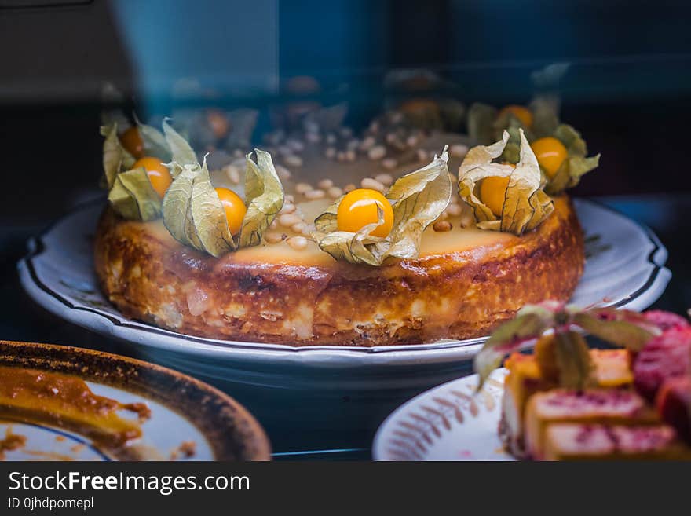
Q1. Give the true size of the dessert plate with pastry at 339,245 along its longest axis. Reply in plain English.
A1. Somewhere around 29.3 cm.

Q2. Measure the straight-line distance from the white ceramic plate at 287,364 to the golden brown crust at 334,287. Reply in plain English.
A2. It's about 4.3 cm.

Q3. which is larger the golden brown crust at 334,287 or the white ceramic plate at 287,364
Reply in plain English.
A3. The white ceramic plate is larger.

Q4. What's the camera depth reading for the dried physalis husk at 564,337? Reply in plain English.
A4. It's 49.5 cm away.

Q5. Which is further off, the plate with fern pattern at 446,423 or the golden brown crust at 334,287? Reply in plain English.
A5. It's the golden brown crust.

